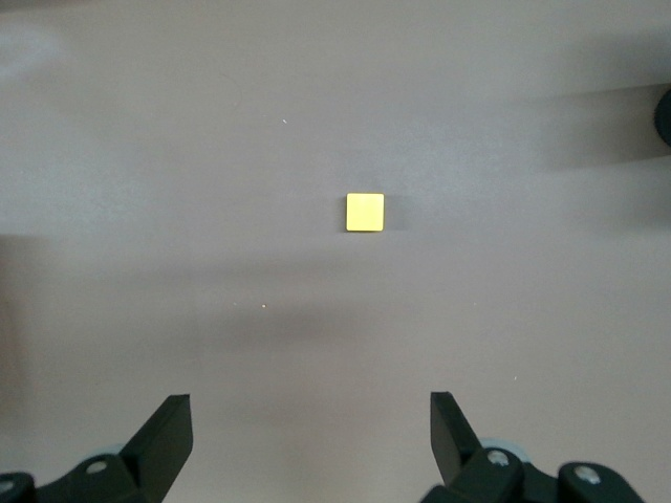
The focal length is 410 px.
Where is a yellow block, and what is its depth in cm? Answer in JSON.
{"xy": [364, 206], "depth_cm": 54.4}
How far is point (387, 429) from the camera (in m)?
0.621
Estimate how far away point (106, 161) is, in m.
0.610
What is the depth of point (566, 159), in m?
0.563
